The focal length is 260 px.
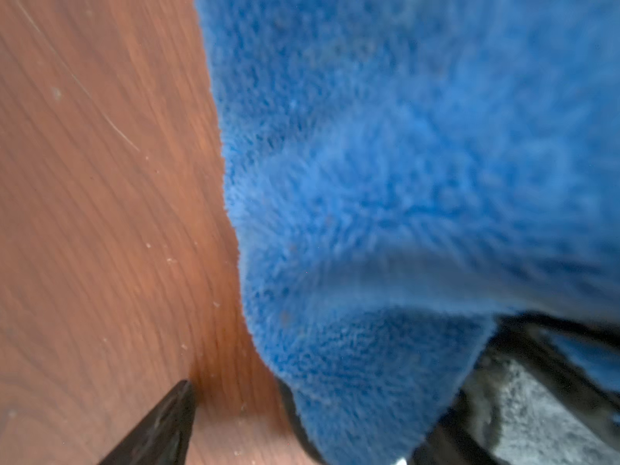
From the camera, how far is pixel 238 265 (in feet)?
0.305

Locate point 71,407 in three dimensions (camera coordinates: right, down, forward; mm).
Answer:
(-88, 60, 90)

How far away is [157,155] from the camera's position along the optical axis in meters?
0.088

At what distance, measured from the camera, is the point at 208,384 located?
94 millimetres

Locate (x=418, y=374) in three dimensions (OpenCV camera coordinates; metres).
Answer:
(0.031, 0.038, 0.076)

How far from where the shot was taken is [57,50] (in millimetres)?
83

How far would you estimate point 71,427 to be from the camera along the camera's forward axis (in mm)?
90

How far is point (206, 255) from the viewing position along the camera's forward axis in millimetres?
92

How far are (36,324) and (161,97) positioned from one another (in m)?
0.087

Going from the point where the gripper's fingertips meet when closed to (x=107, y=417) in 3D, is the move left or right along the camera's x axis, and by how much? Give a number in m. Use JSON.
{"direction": "left", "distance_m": 0.071}

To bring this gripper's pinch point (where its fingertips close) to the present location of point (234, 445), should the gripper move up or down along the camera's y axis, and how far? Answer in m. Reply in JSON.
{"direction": "down", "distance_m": 0.024}

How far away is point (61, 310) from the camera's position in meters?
0.088

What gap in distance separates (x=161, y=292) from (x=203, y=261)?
0.060 ft

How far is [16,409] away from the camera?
8.8 cm

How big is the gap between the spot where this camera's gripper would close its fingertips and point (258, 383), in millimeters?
15

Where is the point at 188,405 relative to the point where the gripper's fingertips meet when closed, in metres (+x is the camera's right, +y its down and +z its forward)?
(-0.037, 0.002, -0.008)

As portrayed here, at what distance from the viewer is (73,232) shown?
87 mm

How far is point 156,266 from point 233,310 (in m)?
0.031

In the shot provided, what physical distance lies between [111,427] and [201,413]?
34 mm

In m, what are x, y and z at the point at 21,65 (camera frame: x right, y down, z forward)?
(-0.094, -0.051, 0.082)

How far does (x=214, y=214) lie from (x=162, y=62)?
0.165 ft

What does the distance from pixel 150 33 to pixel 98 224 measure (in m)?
0.063
